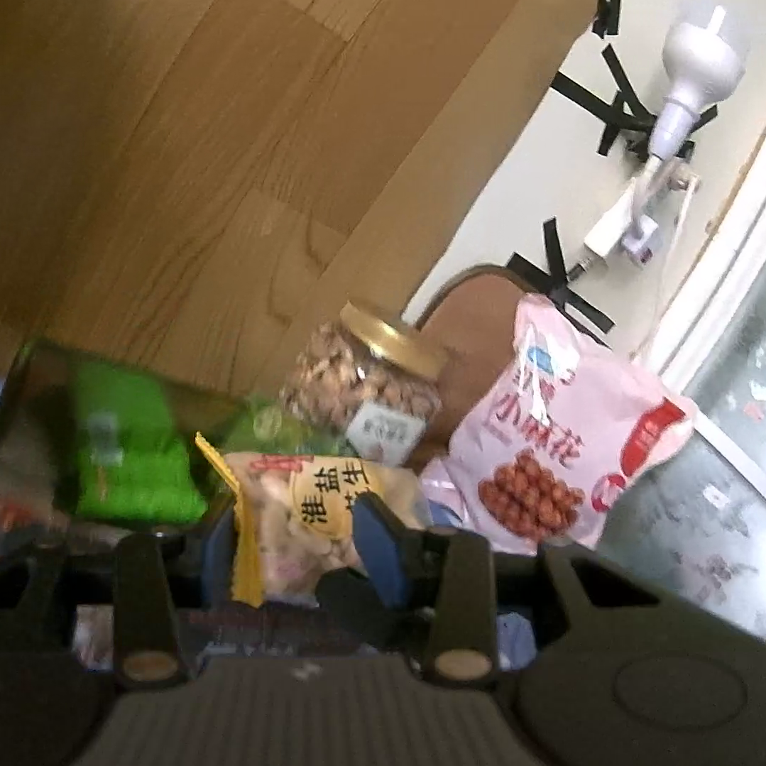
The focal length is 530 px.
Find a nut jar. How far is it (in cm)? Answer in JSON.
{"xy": [365, 375], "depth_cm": 35.8}
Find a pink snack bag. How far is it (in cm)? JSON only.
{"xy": [574, 420], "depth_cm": 44.1}
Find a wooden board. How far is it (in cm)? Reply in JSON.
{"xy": [187, 125], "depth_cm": 29.5}
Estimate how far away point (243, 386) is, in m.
0.435
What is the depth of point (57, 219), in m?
0.300
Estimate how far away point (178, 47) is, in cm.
26.3
